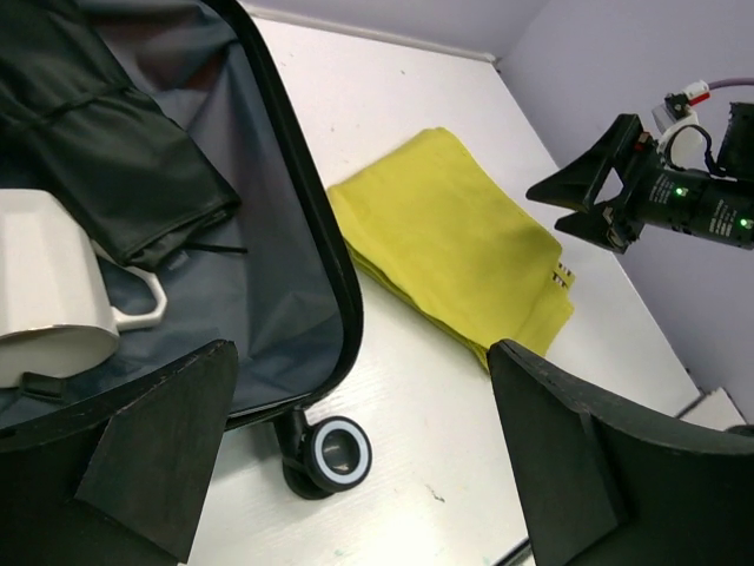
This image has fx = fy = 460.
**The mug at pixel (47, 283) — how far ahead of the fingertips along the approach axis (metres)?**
Approximately 0.092 m.

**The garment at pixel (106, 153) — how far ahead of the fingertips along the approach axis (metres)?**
Approximately 0.212 m.

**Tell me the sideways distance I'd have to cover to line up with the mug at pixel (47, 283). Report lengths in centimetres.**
Left 19.1 cm.

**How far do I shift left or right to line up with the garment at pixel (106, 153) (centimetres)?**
Left 19.8 cm.

